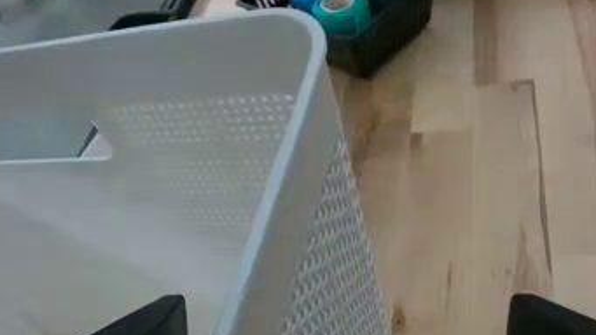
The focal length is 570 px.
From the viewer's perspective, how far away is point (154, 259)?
0.899 ft

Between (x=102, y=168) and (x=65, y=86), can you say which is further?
(x=102, y=168)

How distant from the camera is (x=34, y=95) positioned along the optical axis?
21.1cm

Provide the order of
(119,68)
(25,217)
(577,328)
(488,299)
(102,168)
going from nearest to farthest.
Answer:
(577,328), (119,68), (102,168), (25,217), (488,299)

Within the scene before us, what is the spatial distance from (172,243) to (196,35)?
0.119 meters

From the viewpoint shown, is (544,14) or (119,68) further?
(544,14)

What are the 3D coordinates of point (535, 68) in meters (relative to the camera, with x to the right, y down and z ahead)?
(0.175, -0.072, 0.423)

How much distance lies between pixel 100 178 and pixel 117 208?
0.019 metres

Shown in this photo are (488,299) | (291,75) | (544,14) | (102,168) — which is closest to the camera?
(291,75)

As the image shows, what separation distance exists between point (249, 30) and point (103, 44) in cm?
5.2

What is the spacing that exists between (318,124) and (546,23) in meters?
0.390

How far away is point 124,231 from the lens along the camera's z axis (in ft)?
0.862

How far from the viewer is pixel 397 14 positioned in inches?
18.09

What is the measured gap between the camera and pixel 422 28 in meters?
0.495

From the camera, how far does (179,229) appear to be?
0.248 m

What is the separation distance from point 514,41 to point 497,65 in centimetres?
3.1

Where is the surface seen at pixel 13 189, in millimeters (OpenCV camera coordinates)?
(-134, 10, 265)

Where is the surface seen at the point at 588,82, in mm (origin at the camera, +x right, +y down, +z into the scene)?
(201, -58, 397)

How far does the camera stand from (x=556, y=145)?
369 millimetres

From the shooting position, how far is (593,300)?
0.292 metres

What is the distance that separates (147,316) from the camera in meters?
0.092

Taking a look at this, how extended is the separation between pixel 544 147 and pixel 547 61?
88 millimetres

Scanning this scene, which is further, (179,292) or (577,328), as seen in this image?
(179,292)
